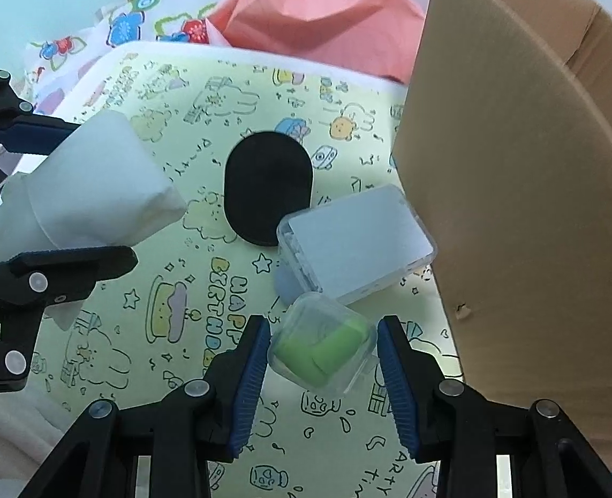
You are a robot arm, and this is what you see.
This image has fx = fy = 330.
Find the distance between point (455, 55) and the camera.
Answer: 12.7 cm
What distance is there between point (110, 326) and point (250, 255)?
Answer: 10.8 cm
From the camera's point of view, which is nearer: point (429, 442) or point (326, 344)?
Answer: point (429, 442)
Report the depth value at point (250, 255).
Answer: 20.9 cm
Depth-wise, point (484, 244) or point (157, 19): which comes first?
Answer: point (484, 244)
